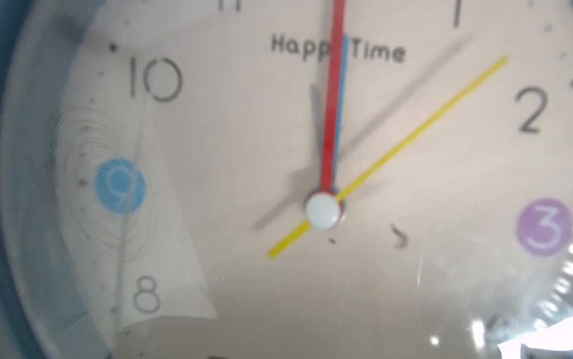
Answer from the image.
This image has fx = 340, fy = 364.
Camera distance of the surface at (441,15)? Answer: about 5.8cm
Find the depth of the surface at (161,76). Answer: about 7.3cm
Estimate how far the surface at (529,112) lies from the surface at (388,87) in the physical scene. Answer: about 2.6cm
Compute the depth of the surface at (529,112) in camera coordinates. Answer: about 5.6cm
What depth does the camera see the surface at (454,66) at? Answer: about 5.9cm
